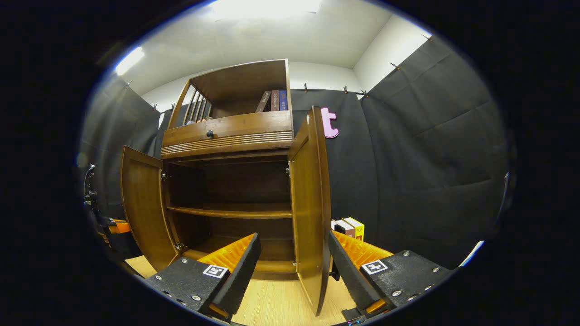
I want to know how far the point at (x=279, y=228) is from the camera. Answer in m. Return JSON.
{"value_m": 0.849}
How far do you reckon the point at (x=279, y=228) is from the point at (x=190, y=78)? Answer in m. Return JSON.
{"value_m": 1.241}
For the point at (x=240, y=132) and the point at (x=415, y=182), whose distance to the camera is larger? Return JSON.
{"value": "point at (x=415, y=182)"}
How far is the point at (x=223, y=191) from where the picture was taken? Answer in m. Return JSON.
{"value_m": 0.837}
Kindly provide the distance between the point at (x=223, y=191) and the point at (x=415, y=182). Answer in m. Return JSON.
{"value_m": 1.228}
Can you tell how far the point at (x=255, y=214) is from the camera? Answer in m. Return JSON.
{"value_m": 0.473}
